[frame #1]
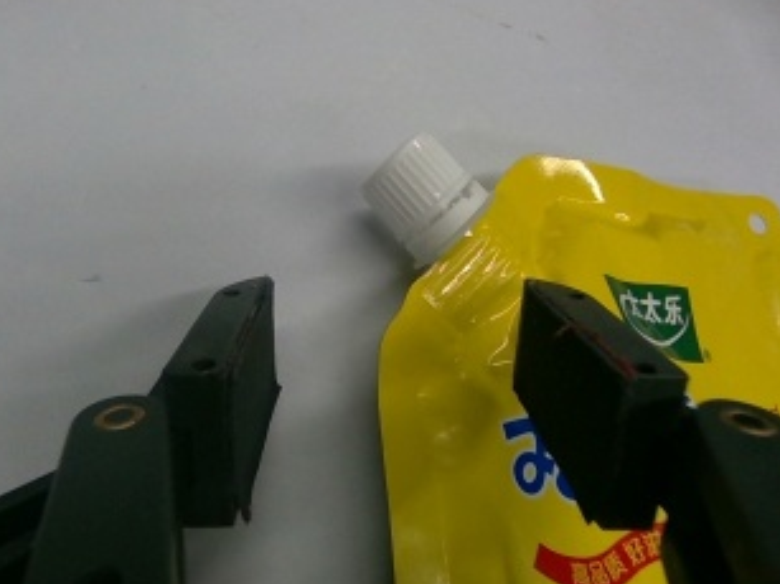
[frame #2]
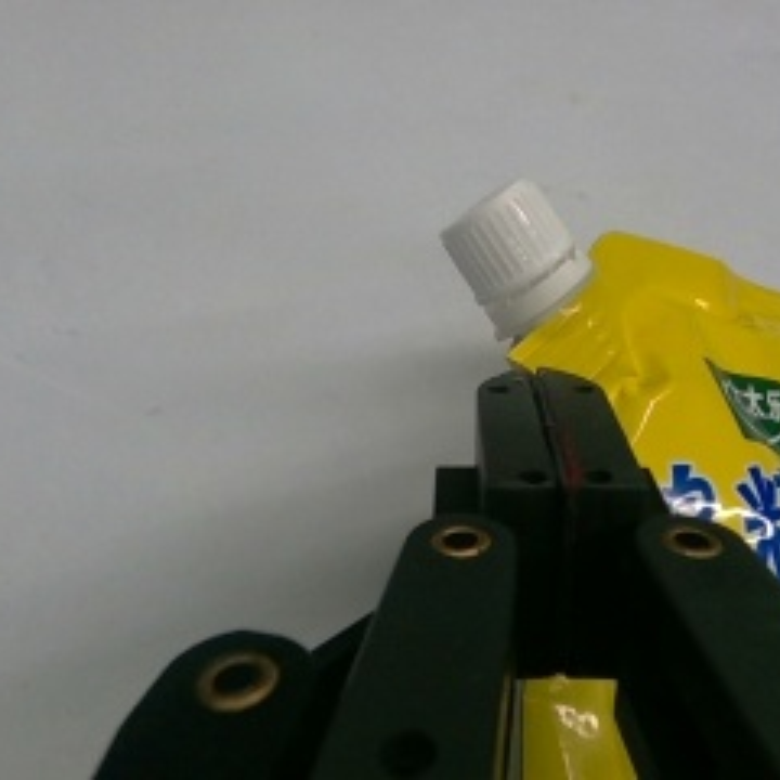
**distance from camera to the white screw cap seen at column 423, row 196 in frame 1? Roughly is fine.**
5 inches

